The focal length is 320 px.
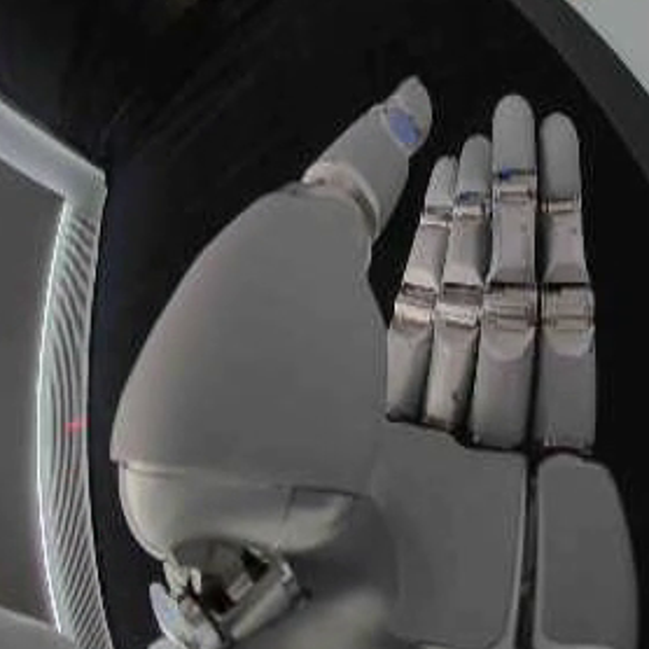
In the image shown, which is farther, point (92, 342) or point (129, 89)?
point (92, 342)

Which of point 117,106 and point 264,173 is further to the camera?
point 117,106

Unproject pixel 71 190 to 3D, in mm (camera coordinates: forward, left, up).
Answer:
(1481, 1522, 541)

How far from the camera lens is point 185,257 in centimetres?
108.9

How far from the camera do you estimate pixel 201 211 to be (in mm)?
1061

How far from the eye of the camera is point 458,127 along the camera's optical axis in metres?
0.600

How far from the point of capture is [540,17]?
18.4cm

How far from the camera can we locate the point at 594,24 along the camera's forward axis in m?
0.127

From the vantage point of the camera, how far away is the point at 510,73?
1.752 feet

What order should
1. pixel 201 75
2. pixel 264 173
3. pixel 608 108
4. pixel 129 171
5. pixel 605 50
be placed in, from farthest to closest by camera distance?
pixel 129 171, pixel 201 75, pixel 264 173, pixel 608 108, pixel 605 50

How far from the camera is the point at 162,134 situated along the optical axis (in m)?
1.294

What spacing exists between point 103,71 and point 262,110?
38.54 inches

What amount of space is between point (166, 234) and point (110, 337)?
1.945ft

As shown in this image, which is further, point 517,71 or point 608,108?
point 517,71

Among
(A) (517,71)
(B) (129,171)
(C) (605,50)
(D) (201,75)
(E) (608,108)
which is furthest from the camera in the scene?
(B) (129,171)

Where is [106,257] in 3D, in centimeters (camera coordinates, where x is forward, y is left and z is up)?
(151.2, 120.4, 23.3)

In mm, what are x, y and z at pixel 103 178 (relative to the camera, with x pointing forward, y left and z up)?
(1649, 1416, 655)

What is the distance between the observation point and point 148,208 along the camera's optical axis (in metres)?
1.289

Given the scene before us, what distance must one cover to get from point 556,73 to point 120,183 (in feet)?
6.519

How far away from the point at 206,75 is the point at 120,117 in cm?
63.9

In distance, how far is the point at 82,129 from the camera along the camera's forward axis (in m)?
1.365

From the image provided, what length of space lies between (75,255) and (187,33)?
1.164 metres

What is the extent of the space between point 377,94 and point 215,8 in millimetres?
868
